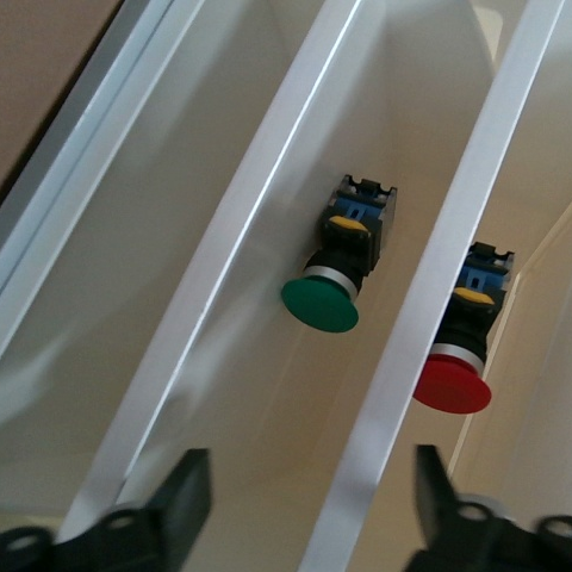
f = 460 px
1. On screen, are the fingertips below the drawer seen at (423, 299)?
Yes.
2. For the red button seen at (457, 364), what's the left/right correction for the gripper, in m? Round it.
Right 0.06 metres.
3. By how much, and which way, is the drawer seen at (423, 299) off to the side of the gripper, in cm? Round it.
Right 3 centimetres.
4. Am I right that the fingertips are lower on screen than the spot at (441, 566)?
No.
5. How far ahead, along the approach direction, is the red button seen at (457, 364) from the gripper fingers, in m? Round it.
About 0.05 metres.
